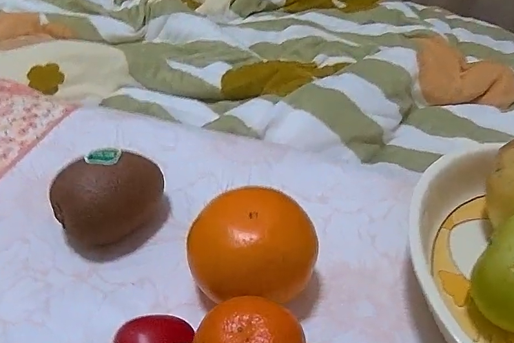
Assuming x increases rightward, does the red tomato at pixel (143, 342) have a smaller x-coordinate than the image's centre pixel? yes
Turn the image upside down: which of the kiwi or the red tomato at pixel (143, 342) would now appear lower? the kiwi
